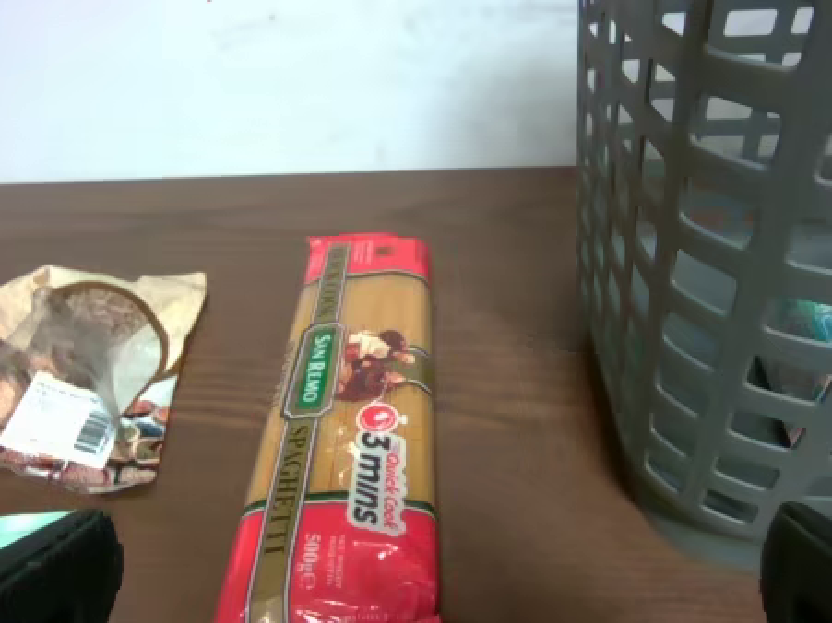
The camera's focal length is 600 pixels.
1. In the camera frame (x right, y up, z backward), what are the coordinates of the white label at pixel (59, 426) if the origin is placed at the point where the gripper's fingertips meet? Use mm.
(-176, -14, -211)
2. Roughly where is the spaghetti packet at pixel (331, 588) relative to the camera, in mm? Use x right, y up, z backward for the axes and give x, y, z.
(-27, -96, -225)
